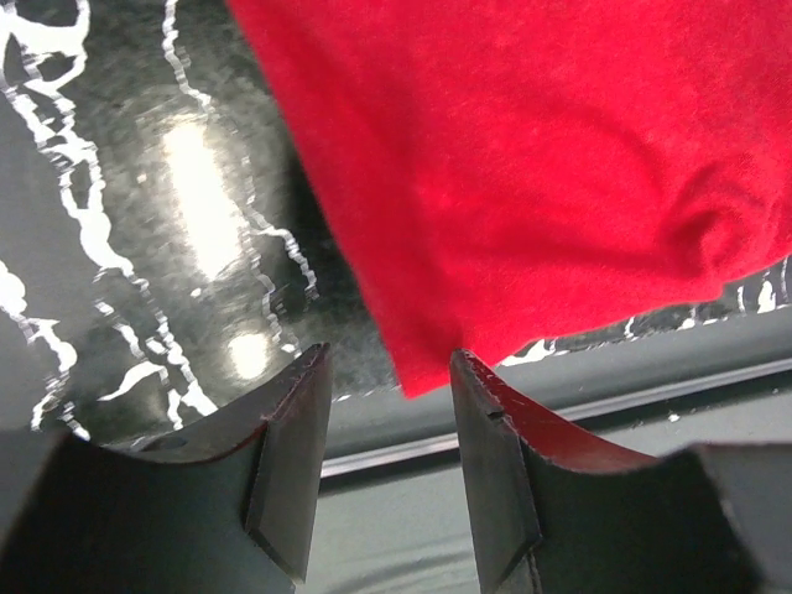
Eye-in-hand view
**How far forward along the approach axis does the red cloth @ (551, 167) sit relative to the gripper's fingertips in centimeters?**
4.2

**Compute the lateral displacement of the red cloth from the center of the fingertips. Measure in centimeters. Count left as positive.**
-4.7

